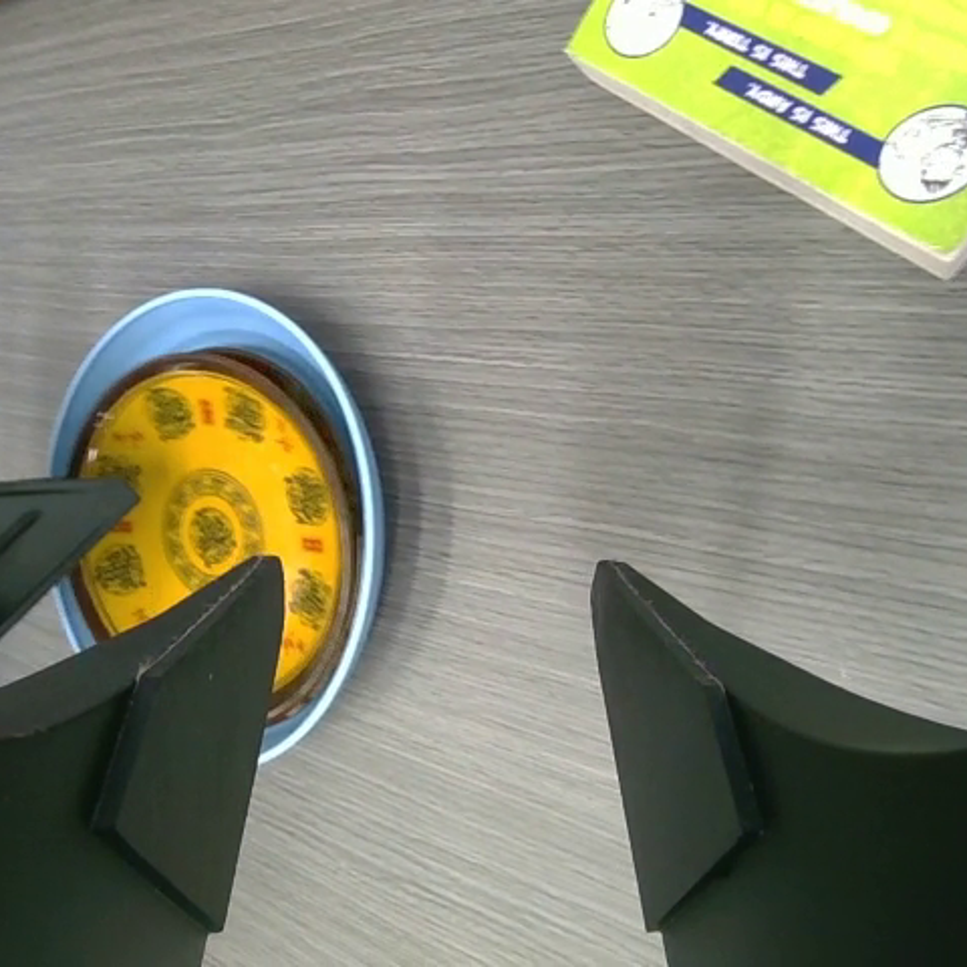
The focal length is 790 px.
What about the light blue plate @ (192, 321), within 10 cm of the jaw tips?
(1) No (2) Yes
(1)
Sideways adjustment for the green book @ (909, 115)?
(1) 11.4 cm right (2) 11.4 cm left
(1)
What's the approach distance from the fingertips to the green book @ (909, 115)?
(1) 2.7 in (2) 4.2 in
(2)
